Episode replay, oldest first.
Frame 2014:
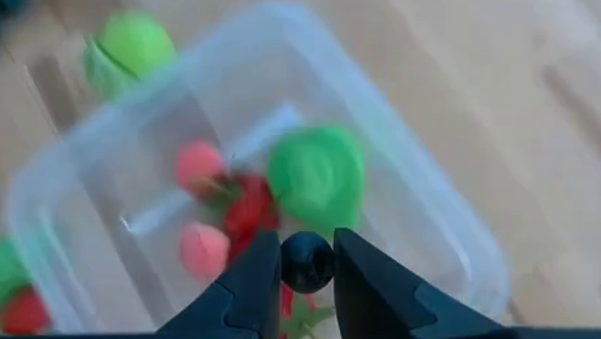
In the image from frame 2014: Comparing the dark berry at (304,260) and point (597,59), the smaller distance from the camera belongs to the dark berry at (304,260).
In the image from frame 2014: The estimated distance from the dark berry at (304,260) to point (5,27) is 287 millimeters.
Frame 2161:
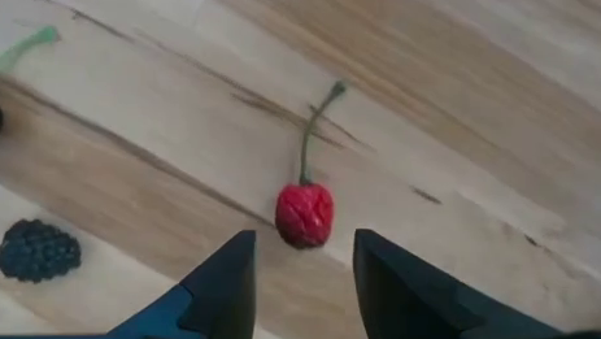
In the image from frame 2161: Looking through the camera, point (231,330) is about 71 millimeters away.
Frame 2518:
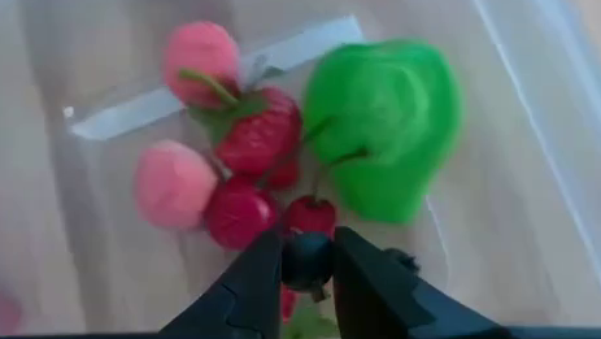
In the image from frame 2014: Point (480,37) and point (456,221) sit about 110 millimeters from each other.
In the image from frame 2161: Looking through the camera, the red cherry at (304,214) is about 134 millimeters away.
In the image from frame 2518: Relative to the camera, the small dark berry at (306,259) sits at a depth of 101 millimeters.
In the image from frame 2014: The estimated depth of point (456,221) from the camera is 238 millimeters.
